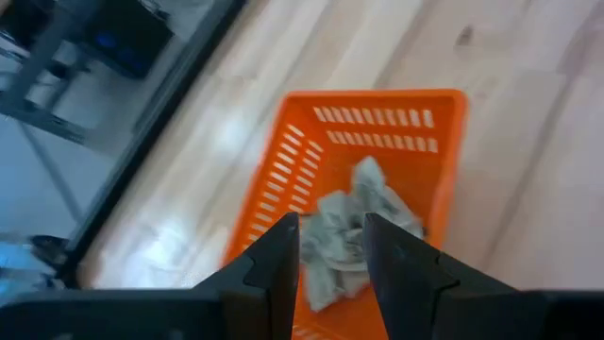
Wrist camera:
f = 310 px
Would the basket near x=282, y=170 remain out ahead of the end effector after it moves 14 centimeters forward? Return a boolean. False
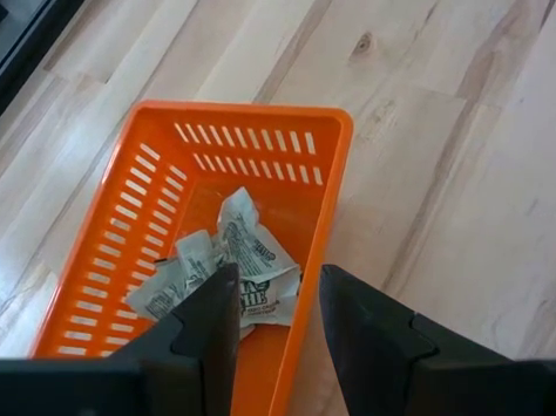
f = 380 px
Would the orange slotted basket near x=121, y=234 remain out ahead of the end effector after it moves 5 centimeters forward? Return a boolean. True
